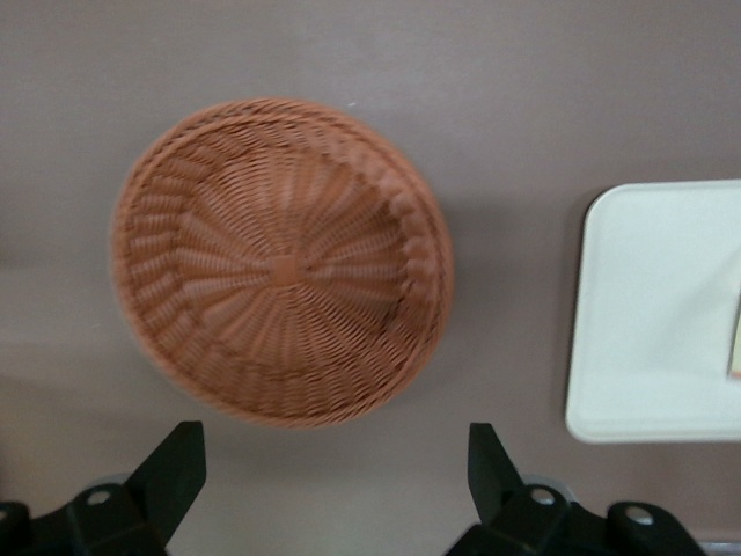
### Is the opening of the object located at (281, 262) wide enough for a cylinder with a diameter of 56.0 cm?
No

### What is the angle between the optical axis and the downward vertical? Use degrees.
18 deg

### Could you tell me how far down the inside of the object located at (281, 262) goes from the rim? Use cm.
5.0 cm

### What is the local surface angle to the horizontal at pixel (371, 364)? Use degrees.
51 deg

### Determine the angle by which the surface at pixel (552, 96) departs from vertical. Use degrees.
90 deg

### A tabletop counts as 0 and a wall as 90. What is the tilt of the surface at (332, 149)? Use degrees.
57 deg

